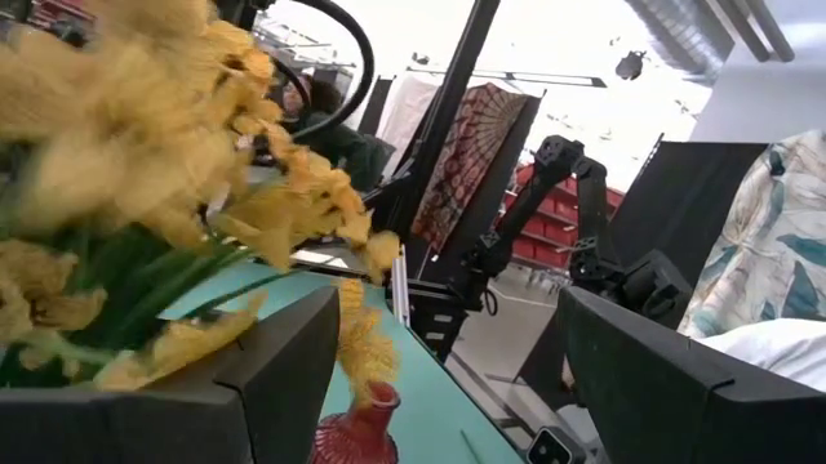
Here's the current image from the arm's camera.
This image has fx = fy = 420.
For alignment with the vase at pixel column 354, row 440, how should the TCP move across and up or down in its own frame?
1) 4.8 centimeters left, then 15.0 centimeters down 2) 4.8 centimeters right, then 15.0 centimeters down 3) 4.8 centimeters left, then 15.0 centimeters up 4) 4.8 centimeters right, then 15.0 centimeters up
1

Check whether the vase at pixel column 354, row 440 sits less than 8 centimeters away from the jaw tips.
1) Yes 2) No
2

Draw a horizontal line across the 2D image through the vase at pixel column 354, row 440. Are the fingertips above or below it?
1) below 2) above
2

